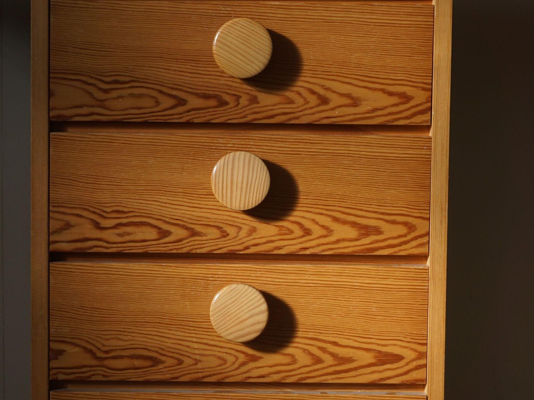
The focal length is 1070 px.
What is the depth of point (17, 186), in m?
1.451
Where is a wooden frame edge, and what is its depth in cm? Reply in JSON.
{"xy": [435, 302], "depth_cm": 110.7}
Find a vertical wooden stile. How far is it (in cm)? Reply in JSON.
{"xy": [41, 286], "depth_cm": 110.4}
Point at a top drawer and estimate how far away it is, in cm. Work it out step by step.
Pixel: (196, 87)
Edge pixels: (49, 56), (431, 60)
Apparent size = sqrt((431 - 49)**2 + (60 - 56)**2) = 382 px
Actual size ~ 39.0 cm
Depth = focal length * actual size / apparent size = 1070 * 39.0 / 382 = 109.2 cm
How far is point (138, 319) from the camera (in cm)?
110.7
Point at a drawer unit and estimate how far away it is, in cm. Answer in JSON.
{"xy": [239, 295], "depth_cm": 109.1}
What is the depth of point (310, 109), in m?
1.098
